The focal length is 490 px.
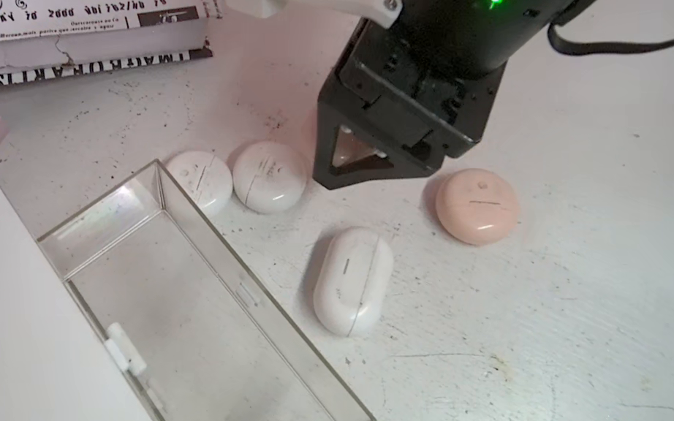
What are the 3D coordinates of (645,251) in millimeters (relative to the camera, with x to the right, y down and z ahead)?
(189, 28, 385)

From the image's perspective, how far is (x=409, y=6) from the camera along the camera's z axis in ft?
0.817

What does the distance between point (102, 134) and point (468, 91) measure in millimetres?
242

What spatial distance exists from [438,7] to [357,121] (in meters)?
0.056

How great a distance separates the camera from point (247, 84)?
1.276 feet

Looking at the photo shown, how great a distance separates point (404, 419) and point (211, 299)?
0.425 ft

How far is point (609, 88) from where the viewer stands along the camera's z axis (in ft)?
1.485

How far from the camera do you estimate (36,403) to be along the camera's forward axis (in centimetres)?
12.5

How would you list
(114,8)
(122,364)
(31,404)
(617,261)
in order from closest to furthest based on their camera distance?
(31,404) < (122,364) < (114,8) < (617,261)

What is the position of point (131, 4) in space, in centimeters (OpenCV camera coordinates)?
(-14.6, -13.8, 33.6)

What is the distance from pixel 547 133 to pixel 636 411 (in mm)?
184

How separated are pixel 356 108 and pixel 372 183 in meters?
0.111

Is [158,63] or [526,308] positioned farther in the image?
[158,63]

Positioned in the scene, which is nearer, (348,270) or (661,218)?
(348,270)

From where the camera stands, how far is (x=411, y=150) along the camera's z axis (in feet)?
0.888

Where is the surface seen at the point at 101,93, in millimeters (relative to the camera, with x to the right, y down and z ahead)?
(-183, -87, 358)

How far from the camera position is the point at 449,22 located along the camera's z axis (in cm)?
24.2

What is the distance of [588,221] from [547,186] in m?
0.032

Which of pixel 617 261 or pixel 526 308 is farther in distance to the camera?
pixel 617 261

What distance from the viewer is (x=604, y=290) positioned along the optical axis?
1.197ft

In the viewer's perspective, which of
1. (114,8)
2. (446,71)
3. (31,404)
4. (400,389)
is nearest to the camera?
(31,404)

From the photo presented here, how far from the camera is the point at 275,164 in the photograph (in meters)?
0.333

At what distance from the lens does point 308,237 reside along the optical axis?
1.107 ft
